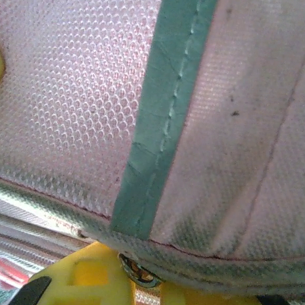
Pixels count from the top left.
viewer distance to the teal strip @ 161,118 - 6.8 centimeters.
the surface at 94,261 depth - 7.2 centimeters.
distance camera to the surface at 295,183 - 6.7 centimeters.
depth of the surface at 215,195 - 7.0 centimeters.
